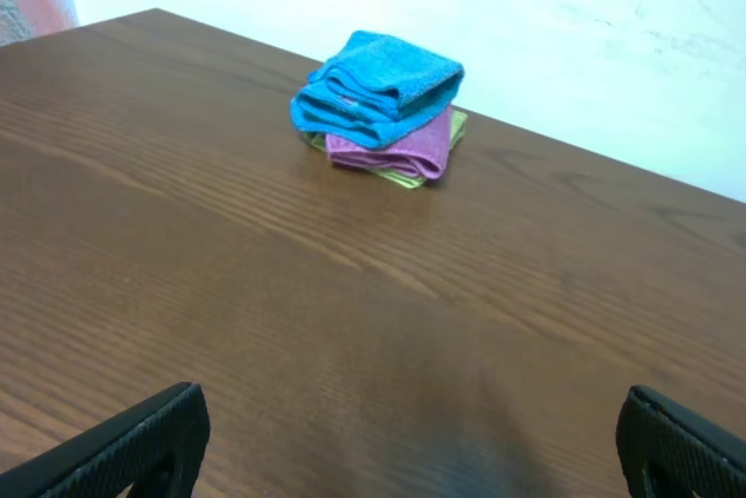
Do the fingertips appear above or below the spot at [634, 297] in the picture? Below
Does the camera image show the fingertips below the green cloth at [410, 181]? Yep
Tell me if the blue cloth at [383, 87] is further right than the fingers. Nope
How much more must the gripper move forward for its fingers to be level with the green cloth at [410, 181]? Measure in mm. 335
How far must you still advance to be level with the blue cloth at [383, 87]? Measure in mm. 332
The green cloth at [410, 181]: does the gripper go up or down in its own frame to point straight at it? down
